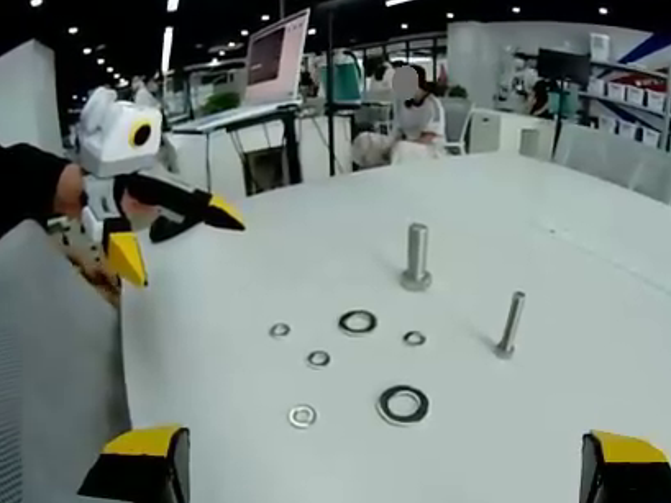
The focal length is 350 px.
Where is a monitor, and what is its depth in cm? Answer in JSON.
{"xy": [274, 48], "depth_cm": 75.9}
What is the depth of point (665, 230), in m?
0.529
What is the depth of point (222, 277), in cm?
39.0
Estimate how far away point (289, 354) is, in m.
0.280
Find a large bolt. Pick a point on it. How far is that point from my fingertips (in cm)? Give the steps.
Where the fingertips would meet: pixel (383, 444), depth: about 12.5 cm
Large bolt: pixel (417, 277), depth: about 35.9 cm
Ahead = object depth - fingertip depth = 35.9 - 12.5 = 23.4 cm
Right of the fingertips: about 4.2 cm
Down from the fingertips: about -7.0 cm
Straight-line distance = sqrt(ahead^2 + right^2 + down^2) = sqrt(23.4^2 + 4.2^2 + (-7.0)^2) = 24.8 cm
